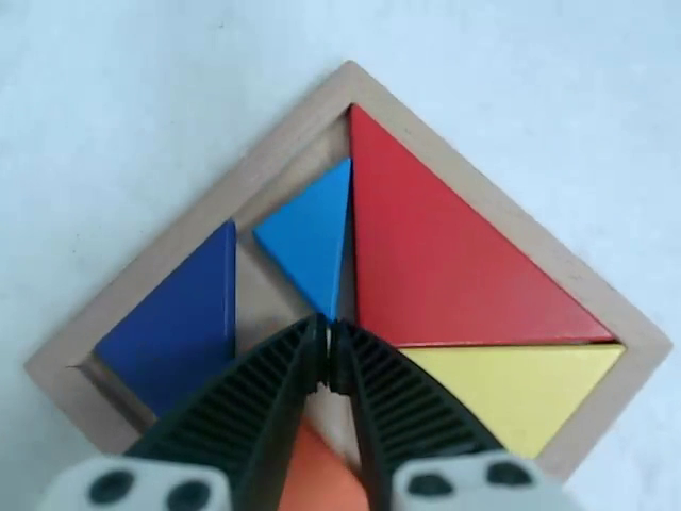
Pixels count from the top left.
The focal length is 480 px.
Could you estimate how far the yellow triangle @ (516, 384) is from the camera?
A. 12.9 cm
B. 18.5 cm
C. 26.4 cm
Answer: A. 12.9 cm
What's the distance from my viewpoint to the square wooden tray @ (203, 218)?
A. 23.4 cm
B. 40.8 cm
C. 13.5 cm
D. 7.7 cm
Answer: C. 13.5 cm
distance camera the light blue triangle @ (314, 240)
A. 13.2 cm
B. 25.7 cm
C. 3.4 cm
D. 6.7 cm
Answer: A. 13.2 cm
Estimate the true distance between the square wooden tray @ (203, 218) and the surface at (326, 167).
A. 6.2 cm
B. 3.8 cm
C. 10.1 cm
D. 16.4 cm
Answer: B. 3.8 cm
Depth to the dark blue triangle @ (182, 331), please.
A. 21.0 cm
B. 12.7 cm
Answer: B. 12.7 cm
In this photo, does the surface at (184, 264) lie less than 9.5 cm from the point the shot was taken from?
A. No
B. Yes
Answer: A. No
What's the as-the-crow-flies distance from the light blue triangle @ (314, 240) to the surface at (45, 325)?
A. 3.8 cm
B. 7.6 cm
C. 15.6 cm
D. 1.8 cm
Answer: B. 7.6 cm
